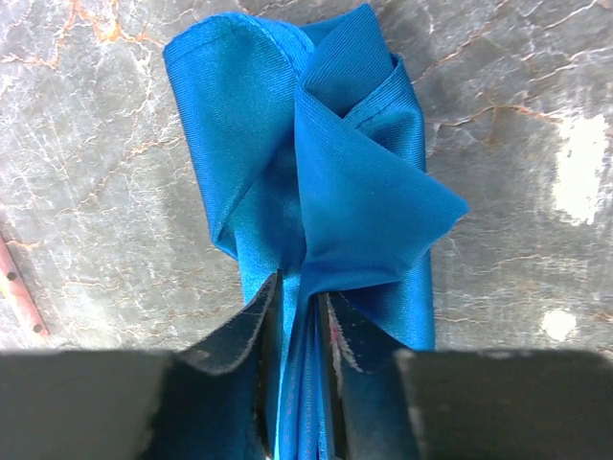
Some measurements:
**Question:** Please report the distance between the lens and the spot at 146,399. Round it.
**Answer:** About 3cm

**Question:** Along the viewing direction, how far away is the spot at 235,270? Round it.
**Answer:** About 18cm

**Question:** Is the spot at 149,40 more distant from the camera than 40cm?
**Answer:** No

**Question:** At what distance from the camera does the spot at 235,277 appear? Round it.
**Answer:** About 18cm

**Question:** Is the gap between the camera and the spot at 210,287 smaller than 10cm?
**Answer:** No

